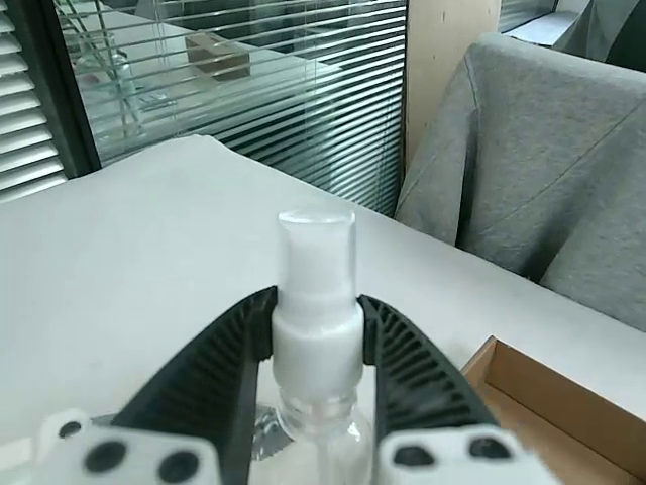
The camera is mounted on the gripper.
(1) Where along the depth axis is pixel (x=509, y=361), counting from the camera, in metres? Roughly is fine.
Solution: The depth is 0.35 m.
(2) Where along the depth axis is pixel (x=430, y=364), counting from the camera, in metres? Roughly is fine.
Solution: The depth is 0.10 m.
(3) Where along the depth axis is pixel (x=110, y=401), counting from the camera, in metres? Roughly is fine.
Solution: The depth is 0.35 m.
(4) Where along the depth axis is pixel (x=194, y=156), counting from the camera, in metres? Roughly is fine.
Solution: The depth is 0.68 m.
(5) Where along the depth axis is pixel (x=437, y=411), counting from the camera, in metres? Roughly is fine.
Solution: The depth is 0.09 m.
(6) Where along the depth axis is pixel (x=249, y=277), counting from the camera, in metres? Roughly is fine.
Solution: The depth is 0.47 m.
